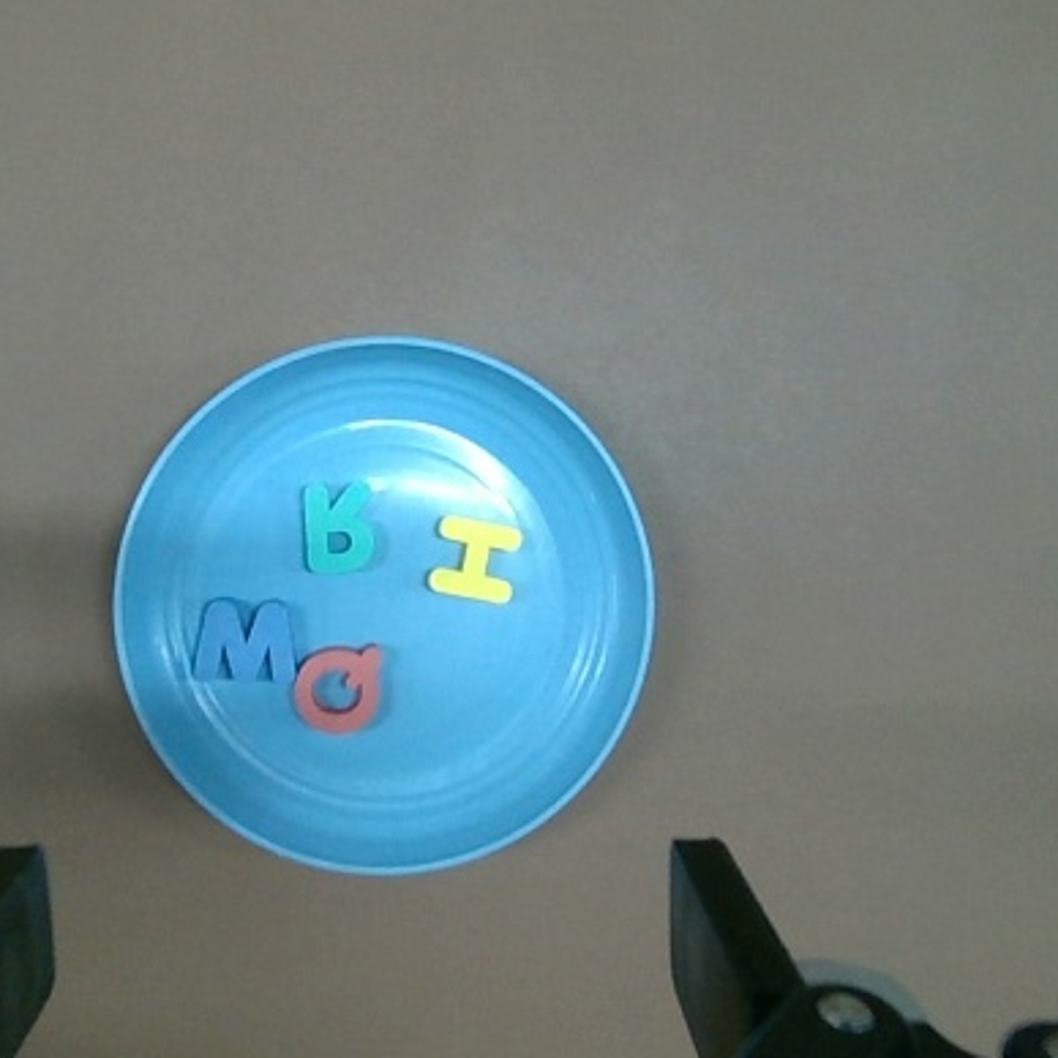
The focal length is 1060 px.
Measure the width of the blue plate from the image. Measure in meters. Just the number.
0.196
